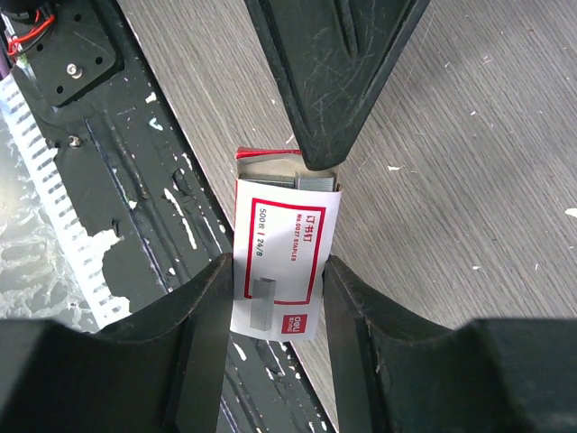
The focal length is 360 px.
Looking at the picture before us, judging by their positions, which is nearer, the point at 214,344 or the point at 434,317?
the point at 214,344

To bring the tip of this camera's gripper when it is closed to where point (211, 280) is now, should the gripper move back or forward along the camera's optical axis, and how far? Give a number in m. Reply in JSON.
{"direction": "back", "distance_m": 0.040}

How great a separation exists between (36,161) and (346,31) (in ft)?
0.945

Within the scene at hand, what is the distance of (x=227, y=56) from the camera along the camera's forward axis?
0.830 ft

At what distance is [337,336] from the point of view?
3.85 inches

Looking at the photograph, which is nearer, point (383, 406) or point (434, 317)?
point (383, 406)

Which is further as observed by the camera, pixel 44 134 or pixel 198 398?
pixel 44 134

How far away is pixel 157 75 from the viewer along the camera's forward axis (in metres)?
0.265

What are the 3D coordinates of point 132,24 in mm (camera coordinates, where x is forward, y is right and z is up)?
(270, -117, 151)

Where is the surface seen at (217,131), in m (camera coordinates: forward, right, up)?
(0.254, -0.047, 0.064)

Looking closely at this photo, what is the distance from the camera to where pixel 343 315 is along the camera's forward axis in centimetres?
8.9

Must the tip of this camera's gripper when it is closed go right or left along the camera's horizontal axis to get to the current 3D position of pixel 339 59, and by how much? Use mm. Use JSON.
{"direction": "right", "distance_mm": 18}

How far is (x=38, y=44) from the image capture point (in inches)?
11.03

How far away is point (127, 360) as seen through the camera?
47 millimetres

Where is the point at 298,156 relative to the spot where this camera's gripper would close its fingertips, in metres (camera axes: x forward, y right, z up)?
(-0.020, 0.008, 0.041)

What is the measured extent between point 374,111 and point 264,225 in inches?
5.53

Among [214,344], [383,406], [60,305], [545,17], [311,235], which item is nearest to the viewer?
[383,406]

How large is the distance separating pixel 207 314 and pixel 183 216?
0.176 m

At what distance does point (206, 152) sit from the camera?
0.840 ft

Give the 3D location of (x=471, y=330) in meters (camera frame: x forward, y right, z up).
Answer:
(0.036, 0.019, -0.011)

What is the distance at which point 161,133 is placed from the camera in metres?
0.263

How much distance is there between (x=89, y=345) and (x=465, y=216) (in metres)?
0.223

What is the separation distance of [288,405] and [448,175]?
18.5 cm

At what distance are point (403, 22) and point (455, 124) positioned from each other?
14.5 cm

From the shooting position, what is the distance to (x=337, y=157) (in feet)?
0.379

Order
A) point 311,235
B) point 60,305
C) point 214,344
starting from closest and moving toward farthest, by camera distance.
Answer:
point 214,344 < point 311,235 < point 60,305

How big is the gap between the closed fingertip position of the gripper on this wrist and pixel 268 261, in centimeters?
1.4
